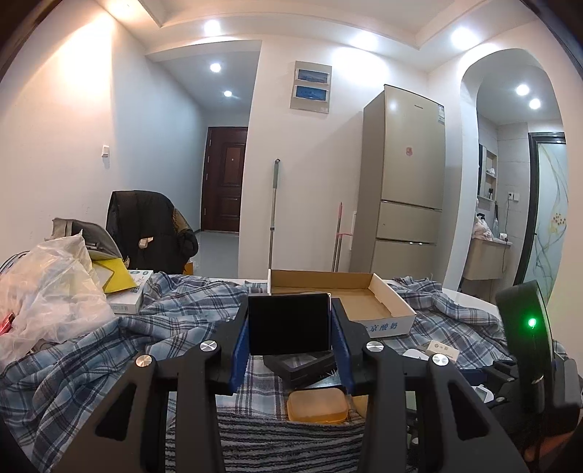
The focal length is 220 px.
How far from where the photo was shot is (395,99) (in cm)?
114.3

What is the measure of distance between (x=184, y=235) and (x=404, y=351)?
56.50 inches

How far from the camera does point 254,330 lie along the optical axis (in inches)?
3.81

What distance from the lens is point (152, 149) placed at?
2.143 meters

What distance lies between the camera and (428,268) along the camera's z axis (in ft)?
4.742

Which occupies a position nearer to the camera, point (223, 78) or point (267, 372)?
point (267, 372)

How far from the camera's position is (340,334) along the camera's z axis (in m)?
0.080

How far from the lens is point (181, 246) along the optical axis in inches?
54.30

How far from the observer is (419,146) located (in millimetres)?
1221

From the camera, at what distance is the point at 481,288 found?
202.0 centimetres

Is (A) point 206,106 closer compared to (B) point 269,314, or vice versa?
(B) point 269,314

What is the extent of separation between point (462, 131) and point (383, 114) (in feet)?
2.640

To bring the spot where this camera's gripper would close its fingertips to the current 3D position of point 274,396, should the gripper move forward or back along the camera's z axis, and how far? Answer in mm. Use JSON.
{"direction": "forward", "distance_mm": 73}

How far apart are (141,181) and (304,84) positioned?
1.961 metres

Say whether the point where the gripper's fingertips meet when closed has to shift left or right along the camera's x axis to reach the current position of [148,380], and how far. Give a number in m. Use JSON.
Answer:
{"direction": "left", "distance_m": 0.044}

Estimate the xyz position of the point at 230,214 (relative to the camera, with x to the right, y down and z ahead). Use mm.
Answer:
(-1215, -631, 4334)

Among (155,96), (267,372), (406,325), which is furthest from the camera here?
(155,96)

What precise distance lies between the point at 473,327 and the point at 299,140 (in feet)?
5.577

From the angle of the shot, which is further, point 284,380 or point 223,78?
point 223,78

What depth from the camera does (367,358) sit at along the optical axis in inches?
2.57

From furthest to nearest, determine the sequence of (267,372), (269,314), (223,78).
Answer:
(223,78)
(267,372)
(269,314)

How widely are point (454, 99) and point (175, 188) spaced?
3.648m

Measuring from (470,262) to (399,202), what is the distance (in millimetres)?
1061

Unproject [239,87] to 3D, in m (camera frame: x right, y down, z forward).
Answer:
(-0.764, -2.319, 2.619)

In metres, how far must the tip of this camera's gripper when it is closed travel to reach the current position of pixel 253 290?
0.335

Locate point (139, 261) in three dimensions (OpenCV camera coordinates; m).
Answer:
(-0.991, 0.103, 1.221)

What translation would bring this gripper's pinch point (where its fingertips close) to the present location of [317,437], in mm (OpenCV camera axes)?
(23, 135, 12)
